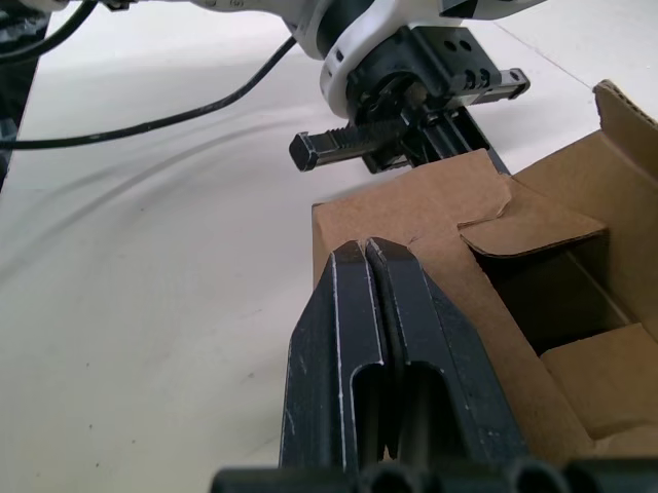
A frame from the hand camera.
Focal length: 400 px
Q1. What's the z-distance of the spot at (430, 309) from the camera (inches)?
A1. About 2.7 inches.

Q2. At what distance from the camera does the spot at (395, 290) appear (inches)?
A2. About 2.8 inches.

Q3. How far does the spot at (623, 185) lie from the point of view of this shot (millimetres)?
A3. About 87 millimetres.

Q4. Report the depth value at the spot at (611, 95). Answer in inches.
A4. About 3.4 inches.

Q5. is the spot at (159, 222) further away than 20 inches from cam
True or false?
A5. False.

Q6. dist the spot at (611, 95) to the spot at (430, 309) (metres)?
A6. About 0.066 metres.

